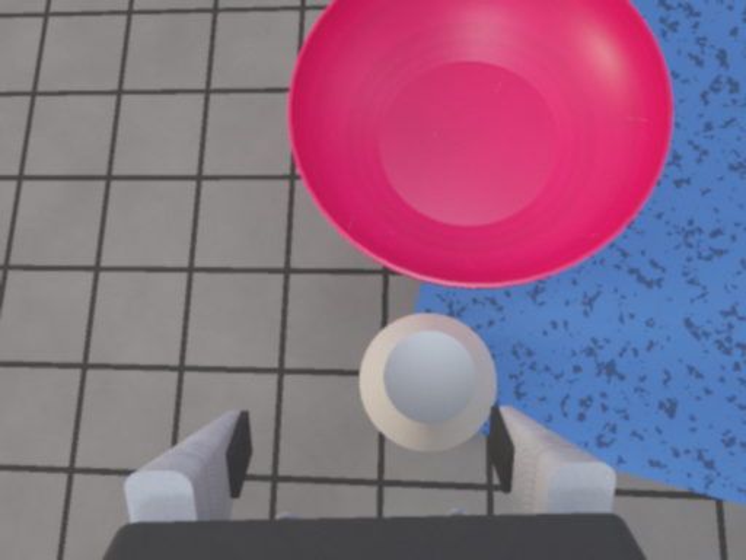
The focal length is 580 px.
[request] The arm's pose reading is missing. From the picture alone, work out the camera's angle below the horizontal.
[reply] 77 deg
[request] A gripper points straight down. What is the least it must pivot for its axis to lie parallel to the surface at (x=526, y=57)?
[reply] 63 deg
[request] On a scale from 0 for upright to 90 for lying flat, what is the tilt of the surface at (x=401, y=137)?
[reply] 90 deg
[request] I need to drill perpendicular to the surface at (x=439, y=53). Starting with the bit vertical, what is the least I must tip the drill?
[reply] 27 deg
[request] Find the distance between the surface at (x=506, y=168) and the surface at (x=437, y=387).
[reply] 17.5 centimeters
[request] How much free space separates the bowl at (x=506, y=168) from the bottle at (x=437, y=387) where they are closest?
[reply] 1.9 centimeters
